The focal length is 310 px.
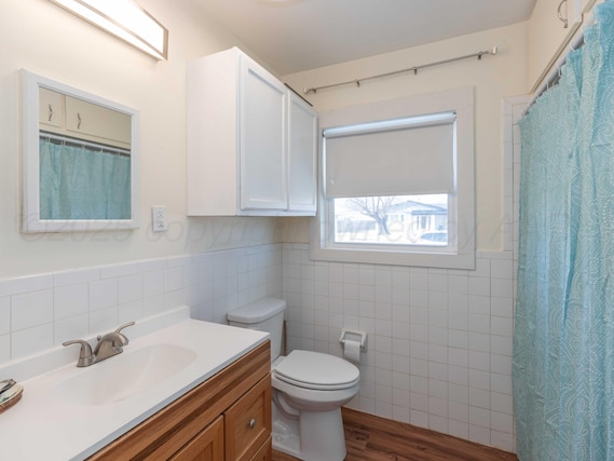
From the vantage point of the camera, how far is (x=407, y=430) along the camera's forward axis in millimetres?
2017

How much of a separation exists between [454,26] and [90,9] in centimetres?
183

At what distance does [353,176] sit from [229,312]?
4.08 ft

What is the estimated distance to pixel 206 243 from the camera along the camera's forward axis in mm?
1669

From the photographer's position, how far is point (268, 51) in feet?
6.72

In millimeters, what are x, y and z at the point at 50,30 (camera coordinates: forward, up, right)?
(992, 662, -854)

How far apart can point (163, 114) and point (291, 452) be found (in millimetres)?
1958

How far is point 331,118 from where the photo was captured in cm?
222

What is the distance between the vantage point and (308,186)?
210 cm

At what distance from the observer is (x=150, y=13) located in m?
1.33

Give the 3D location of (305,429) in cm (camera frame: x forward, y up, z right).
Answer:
(176, -113, -1)

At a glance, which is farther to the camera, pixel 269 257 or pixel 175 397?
pixel 269 257

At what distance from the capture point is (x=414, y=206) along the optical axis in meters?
2.14

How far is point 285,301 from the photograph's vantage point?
226 cm

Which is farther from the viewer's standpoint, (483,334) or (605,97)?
(483,334)

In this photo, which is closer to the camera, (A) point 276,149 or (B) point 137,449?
(B) point 137,449

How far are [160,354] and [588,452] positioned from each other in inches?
54.1

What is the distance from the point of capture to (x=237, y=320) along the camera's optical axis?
5.78 feet

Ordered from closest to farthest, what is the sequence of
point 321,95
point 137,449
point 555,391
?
point 137,449 → point 555,391 → point 321,95

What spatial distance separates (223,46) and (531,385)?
238 cm

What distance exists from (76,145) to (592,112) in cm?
161

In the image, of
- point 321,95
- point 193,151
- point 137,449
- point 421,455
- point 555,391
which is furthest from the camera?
point 321,95

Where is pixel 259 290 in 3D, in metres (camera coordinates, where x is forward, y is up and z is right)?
(2.11, -0.41, -0.33)
